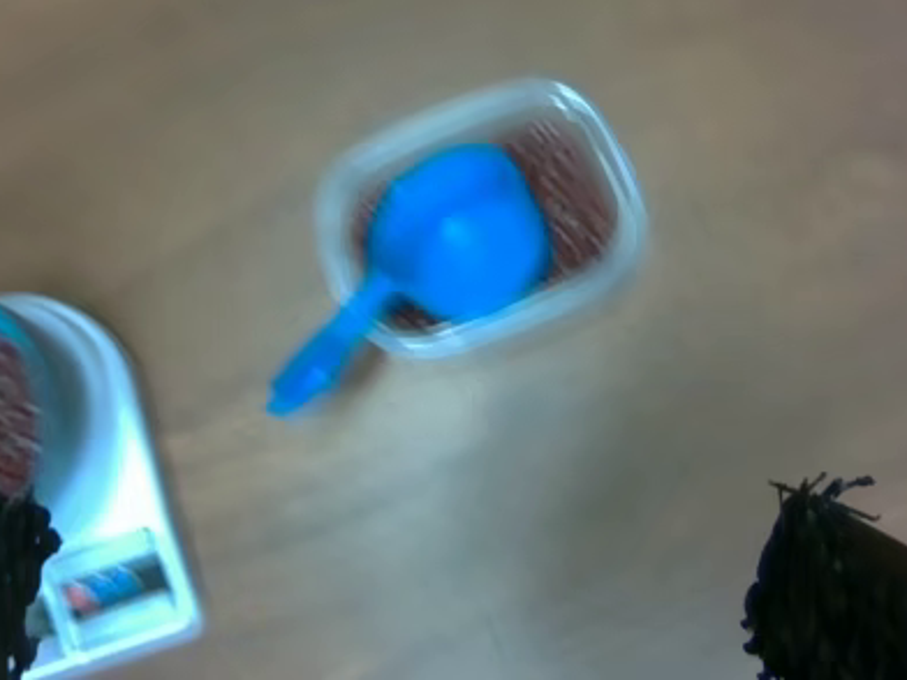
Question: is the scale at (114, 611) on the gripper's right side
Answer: No

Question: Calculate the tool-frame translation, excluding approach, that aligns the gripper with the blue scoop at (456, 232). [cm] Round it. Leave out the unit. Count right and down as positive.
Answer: (2, 7)

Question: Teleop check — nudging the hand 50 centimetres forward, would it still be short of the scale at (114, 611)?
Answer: No

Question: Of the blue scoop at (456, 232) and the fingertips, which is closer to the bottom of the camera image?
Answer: The fingertips

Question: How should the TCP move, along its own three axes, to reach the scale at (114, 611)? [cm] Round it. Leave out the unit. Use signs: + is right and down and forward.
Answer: (-17, 29, 23)

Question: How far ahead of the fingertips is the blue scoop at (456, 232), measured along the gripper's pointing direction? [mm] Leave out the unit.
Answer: 271

